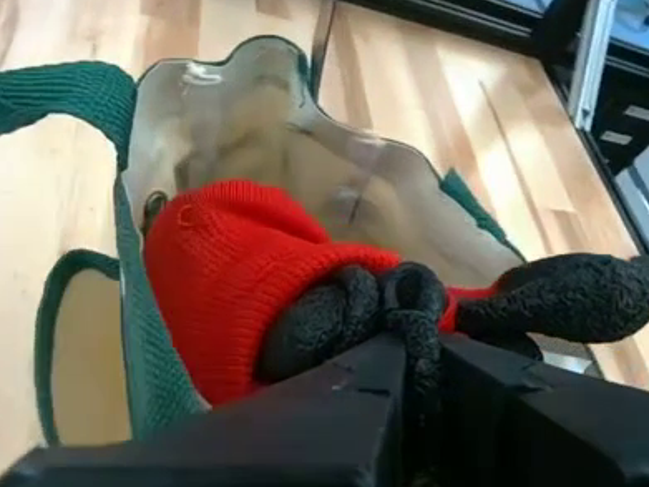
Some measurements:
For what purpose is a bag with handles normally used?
It is normally used for holding and carrying items.
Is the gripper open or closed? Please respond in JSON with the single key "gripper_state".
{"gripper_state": "closed"}
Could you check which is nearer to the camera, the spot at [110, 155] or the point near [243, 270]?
The point near [243, 270]
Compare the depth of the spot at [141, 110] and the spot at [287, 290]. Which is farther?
The spot at [141, 110]
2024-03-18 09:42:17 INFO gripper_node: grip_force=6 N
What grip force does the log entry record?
The log entry records a grip force of 6 N.
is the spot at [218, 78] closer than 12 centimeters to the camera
No
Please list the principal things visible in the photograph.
Glove, bag, gripper, wooden surface
